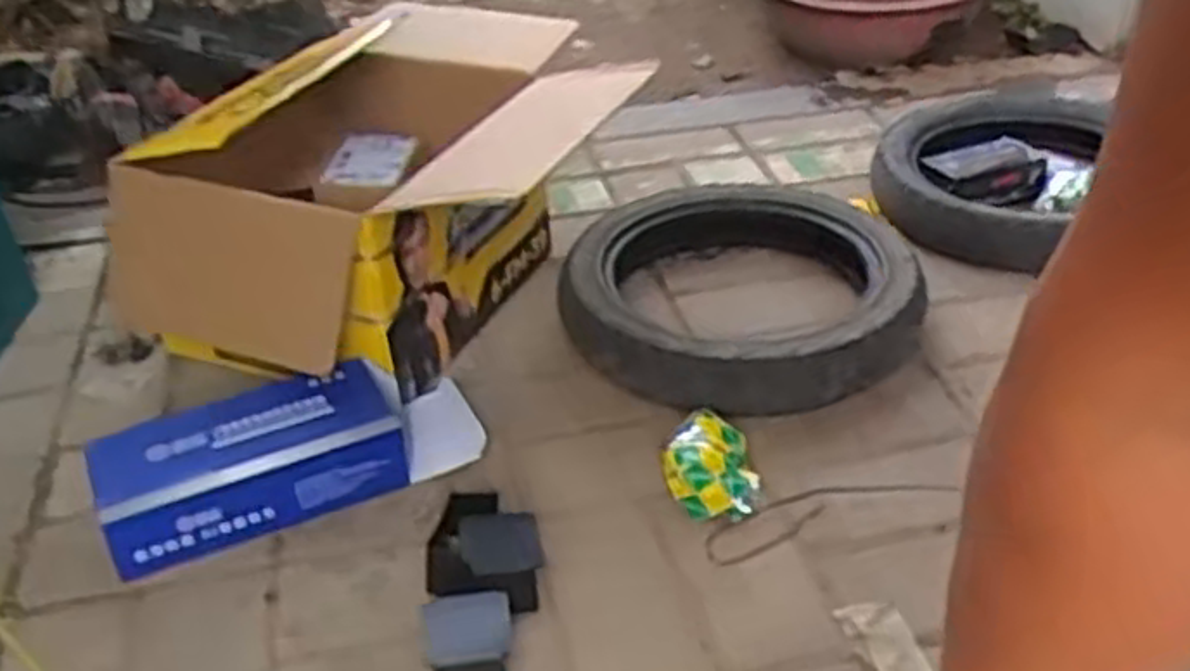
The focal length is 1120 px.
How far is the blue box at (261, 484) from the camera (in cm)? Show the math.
Opposite edges: (98, 520), (464, 395)
Physical size ≈ 32.3 cm
Size in pixels = √((464 - 98)² + (520 - 395)²) = 387 px
Distance from the camera = focal length · physical size / size in pixels = 1120 · 32.3 / 387 = 93.5 cm
